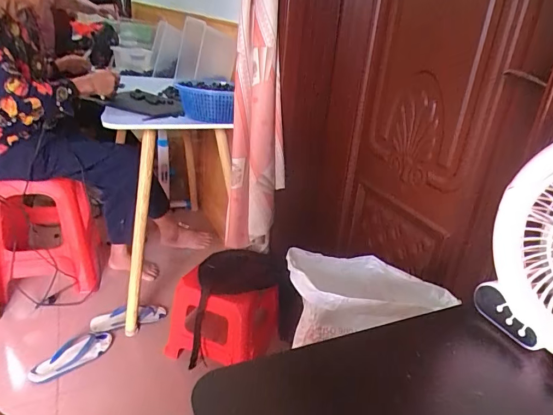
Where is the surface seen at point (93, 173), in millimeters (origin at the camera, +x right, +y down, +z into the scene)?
(-661, -125, 1558)

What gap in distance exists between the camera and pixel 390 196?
1.143 m

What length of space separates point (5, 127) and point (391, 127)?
1234 mm

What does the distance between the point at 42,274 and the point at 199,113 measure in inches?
33.79

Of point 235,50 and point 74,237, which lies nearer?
point 235,50

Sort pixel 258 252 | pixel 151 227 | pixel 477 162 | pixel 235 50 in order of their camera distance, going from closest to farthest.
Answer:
pixel 477 162 → pixel 235 50 → pixel 258 252 → pixel 151 227

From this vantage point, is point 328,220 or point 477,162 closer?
point 477,162

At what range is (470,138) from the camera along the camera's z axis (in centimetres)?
85.1

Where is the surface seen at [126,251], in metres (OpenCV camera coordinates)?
(-0.642, 0.190, 1.834)

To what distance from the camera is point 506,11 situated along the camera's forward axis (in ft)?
2.332

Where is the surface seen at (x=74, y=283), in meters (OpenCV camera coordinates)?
(-0.772, 0.292, 1.652)

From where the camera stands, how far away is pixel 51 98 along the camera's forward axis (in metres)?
1.345

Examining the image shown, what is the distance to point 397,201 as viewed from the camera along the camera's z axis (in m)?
1.123

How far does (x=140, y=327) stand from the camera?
152.3 cm

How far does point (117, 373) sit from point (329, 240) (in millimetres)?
868

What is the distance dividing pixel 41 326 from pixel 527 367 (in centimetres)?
159.6

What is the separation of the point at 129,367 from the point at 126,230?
1.755 ft

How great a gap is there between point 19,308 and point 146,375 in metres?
0.539

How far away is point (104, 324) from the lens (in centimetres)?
151.3

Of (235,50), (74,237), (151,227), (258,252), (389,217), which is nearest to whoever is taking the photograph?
(389,217)

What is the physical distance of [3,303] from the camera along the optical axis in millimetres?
1577

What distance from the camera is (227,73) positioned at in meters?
1.480

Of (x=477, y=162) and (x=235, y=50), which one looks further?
(x=235, y=50)
